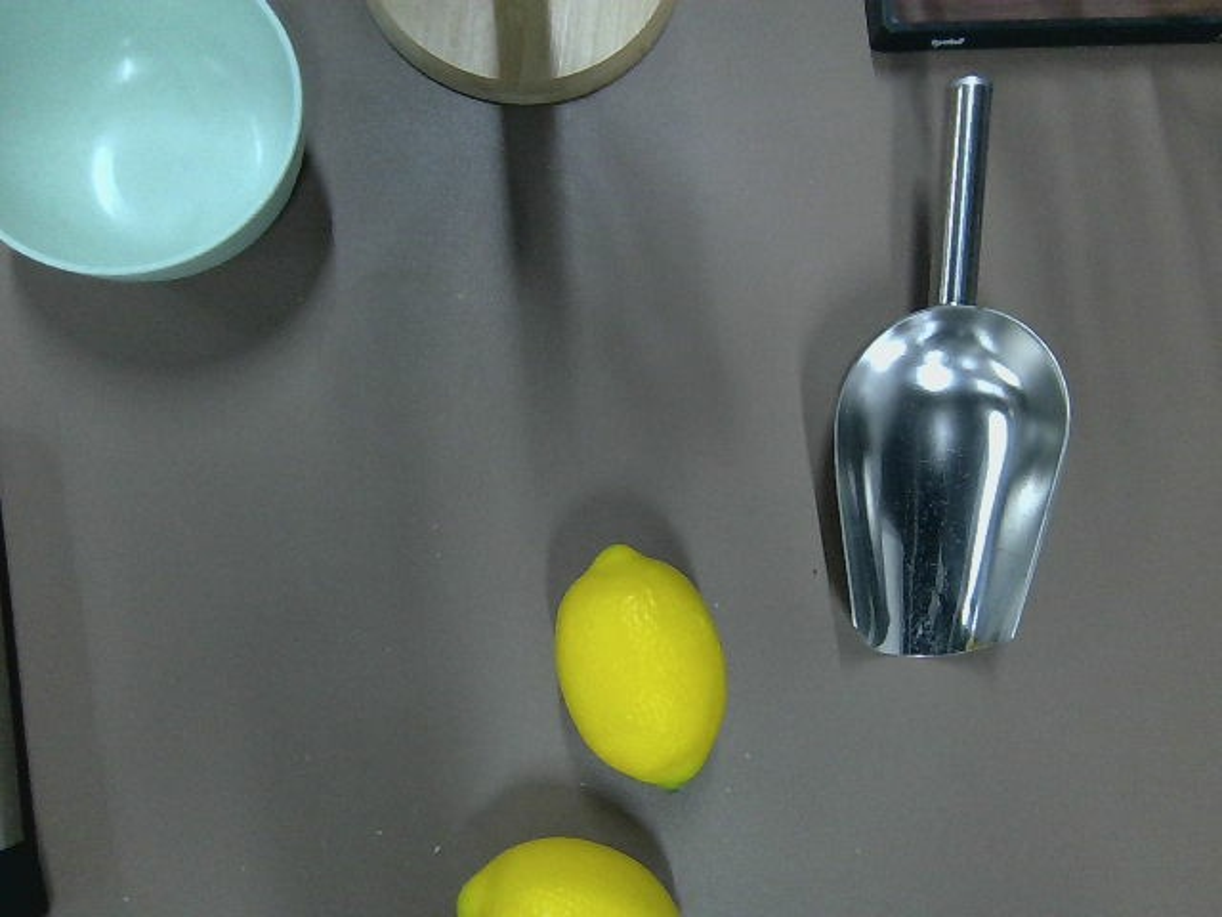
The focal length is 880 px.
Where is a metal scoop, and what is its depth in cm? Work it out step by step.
Position in the image: (951, 411)
Edges: (868, 348), (1068, 399)
Size in the image = √((1068 - 868)² + (399 - 348)²) = 206 px
Real size ≈ 8.5 cm
Distance from the camera = focal length · real size / size in the image = 880 · 8.5 / 206 = 36.3 cm
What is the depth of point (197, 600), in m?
0.367
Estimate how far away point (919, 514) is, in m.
0.369
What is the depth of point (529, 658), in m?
0.374
